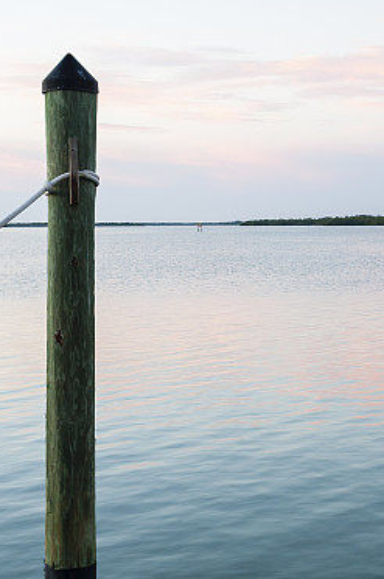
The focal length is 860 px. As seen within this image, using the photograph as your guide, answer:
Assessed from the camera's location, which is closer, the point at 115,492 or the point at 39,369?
the point at 115,492

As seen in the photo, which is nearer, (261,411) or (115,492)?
(115,492)

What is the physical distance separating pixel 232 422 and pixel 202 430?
0.82 metres

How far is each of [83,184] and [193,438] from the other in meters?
10.1

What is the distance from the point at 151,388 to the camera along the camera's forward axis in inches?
831

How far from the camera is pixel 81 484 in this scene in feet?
21.7

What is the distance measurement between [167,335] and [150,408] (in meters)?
12.9

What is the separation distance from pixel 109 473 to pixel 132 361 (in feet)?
38.6

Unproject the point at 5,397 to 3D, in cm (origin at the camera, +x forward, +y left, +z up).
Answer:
(2049, 435, -256)

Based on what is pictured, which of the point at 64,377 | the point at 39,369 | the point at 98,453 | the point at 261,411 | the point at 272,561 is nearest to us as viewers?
the point at 64,377

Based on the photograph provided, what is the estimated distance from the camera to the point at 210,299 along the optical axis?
46960mm

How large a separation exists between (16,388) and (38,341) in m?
8.42

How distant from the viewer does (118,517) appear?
11695 mm

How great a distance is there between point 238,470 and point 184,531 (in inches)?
109

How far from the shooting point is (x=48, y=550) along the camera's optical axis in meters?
6.65

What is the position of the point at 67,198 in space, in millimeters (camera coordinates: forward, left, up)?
(6361, 891, 649)

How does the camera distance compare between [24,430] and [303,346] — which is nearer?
[24,430]

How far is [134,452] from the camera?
15.1 meters

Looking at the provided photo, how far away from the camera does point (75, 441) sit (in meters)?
6.57

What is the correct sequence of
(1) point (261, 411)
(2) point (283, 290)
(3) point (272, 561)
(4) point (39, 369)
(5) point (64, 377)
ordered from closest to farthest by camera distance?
1. (5) point (64, 377)
2. (3) point (272, 561)
3. (1) point (261, 411)
4. (4) point (39, 369)
5. (2) point (283, 290)

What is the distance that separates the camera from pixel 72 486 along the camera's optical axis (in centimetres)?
658

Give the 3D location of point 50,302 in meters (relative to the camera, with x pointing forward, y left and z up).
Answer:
(6.48, 1.04, -0.11)

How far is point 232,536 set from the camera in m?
10.8
